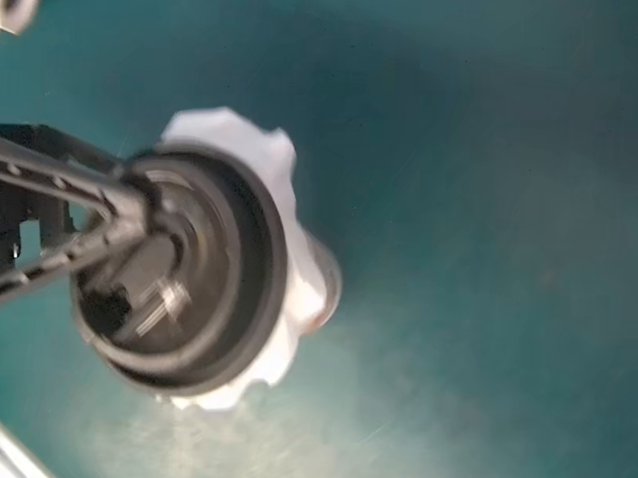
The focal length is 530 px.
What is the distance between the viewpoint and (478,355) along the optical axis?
34.0cm

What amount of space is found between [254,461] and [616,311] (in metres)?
0.231

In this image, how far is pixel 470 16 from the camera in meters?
0.378

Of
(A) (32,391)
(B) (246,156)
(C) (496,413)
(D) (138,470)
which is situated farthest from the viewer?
(A) (32,391)

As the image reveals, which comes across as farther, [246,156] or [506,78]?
[506,78]

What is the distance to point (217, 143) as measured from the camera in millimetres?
202

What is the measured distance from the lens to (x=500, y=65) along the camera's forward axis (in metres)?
0.369

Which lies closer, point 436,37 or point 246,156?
point 246,156

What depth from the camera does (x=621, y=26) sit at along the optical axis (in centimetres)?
36.1

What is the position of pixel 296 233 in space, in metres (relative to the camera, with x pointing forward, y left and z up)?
(0.209, 0.010, 0.002)

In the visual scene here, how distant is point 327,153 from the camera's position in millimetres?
378

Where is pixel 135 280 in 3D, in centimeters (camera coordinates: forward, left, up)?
(18.0, 6.6, -1.4)

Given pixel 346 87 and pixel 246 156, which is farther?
pixel 346 87

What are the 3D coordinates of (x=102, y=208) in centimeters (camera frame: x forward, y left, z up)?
(17.4, 7.6, 1.0)

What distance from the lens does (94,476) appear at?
14.46 inches

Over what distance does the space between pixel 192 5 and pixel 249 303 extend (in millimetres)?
317

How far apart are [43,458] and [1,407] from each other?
0.187 feet

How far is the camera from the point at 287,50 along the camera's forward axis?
0.397 meters

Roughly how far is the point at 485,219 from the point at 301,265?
7.20 inches

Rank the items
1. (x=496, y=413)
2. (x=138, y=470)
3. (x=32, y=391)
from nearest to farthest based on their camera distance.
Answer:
1. (x=496, y=413)
2. (x=138, y=470)
3. (x=32, y=391)

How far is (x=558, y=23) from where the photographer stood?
14.47 inches

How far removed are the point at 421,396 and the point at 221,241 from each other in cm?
20.7

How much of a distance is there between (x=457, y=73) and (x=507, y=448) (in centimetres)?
22.0
